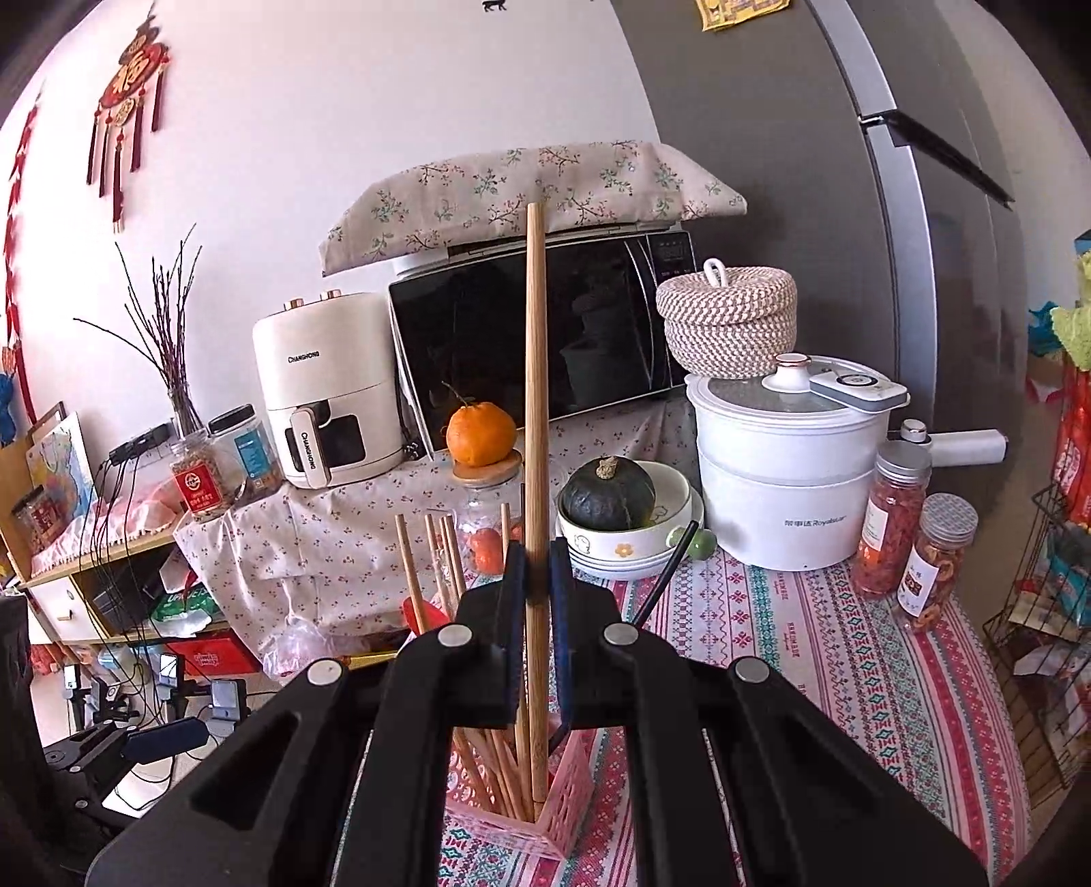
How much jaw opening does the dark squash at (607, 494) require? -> 10.2 centimetres
